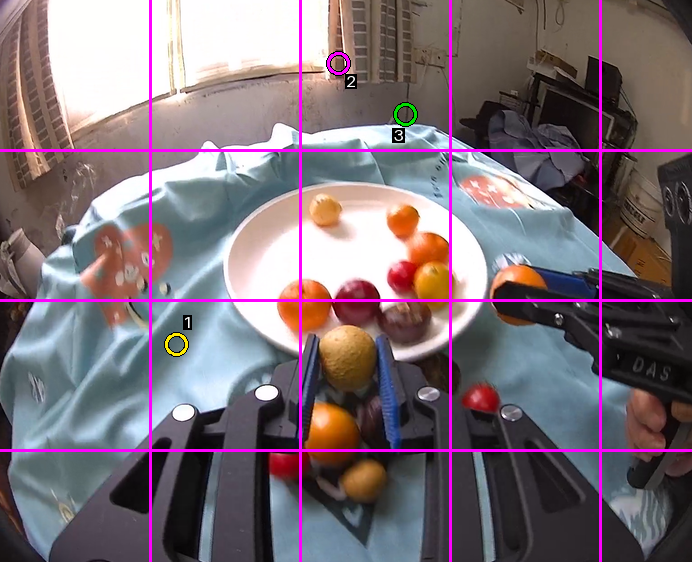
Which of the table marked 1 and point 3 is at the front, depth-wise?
table marked 1
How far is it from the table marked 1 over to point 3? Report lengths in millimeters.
1175
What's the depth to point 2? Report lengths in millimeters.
718
